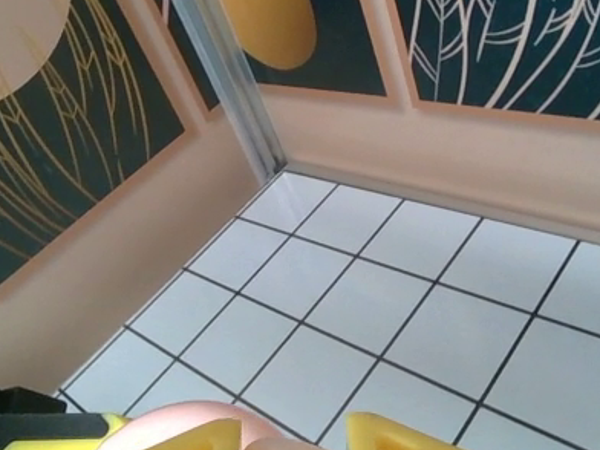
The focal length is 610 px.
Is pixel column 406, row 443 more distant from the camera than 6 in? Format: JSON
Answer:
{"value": false}
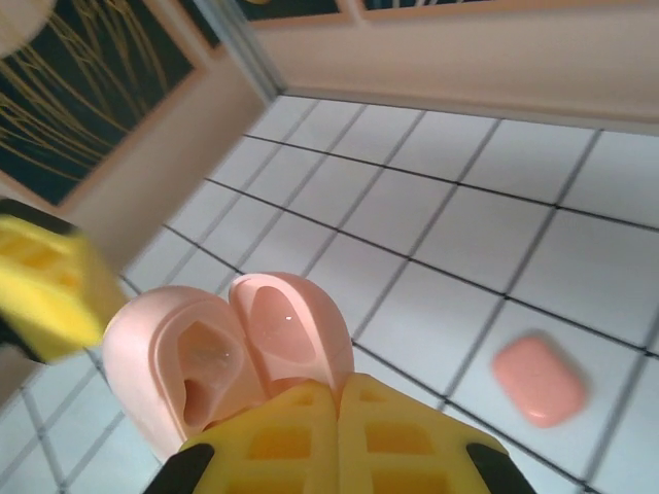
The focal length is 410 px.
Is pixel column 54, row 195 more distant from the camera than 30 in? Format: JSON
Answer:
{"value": false}
